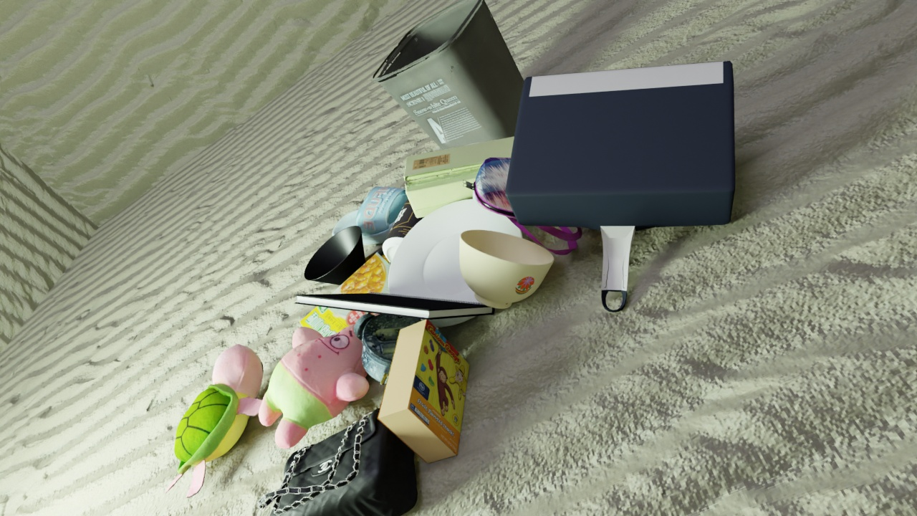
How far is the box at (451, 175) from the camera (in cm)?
98.9
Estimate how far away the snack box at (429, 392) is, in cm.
73.3
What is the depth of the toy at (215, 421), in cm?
98.1
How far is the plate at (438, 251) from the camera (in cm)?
92.5
